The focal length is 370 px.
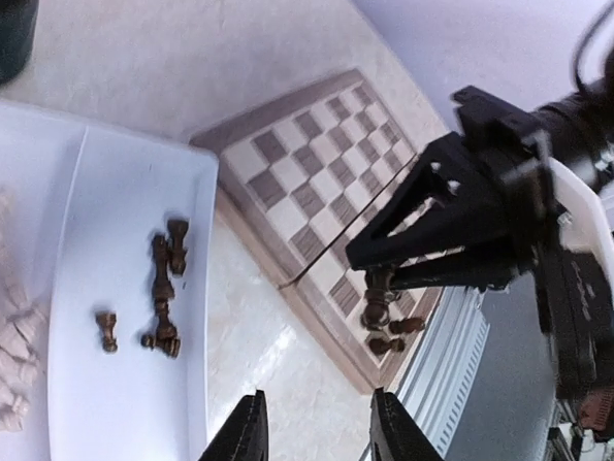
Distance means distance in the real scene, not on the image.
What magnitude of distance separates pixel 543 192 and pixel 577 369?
7.7 centimetres

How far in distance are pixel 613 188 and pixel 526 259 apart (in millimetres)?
668

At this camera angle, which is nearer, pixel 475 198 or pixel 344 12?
pixel 475 198

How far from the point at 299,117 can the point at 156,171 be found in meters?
0.16

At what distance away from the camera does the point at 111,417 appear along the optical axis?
0.20 meters

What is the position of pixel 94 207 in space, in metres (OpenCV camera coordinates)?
(-0.156, -0.016, 0.237)

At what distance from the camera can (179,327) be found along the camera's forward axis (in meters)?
0.25

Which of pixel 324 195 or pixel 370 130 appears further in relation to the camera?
pixel 370 130

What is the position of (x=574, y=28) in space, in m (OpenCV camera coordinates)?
(0.463, -0.352, 0.444)

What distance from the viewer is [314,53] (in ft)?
1.48

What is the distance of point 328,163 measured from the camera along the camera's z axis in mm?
364

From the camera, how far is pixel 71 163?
23.1cm

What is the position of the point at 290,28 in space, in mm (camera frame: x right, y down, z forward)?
(-23, -272, 439)

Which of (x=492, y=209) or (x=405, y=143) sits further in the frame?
(x=405, y=143)

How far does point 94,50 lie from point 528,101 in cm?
70.0

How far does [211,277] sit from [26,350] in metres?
0.15

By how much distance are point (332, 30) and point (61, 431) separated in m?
0.58

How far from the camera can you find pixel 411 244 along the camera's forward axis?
0.16 meters

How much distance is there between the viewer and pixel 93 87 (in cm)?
25.9

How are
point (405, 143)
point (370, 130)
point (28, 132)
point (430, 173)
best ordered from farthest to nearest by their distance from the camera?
point (405, 143) → point (370, 130) → point (28, 132) → point (430, 173)

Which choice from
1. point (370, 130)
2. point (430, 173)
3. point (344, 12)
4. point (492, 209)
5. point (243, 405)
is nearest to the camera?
point (243, 405)

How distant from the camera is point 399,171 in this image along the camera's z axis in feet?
1.43

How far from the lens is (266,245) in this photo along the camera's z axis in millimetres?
293
